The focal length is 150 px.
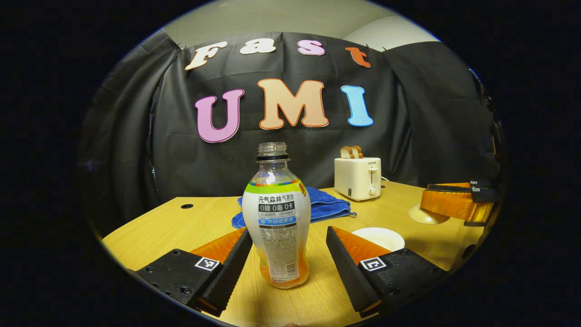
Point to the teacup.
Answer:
(378,237)

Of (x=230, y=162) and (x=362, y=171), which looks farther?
(x=230, y=162)

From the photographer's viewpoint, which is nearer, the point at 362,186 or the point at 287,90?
the point at 362,186

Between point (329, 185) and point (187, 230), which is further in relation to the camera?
point (329, 185)

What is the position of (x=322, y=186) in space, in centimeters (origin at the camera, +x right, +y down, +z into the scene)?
(16.4, 11.8, 70.8)

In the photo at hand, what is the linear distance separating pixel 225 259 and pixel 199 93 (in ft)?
2.645

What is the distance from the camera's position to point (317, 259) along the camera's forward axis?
18.1cm

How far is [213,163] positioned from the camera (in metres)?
0.590

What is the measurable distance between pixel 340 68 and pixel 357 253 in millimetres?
1061

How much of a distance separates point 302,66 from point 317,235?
2.973 ft

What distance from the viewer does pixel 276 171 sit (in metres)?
0.122

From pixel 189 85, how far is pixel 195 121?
0.910 feet

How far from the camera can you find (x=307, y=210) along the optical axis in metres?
0.118

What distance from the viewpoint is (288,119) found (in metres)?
0.654

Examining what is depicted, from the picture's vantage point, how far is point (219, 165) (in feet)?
1.966

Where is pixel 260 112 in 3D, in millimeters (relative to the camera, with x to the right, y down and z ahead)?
(-140, -280, 626)

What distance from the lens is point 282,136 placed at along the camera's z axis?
0.659m

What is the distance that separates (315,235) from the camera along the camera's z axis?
256 millimetres
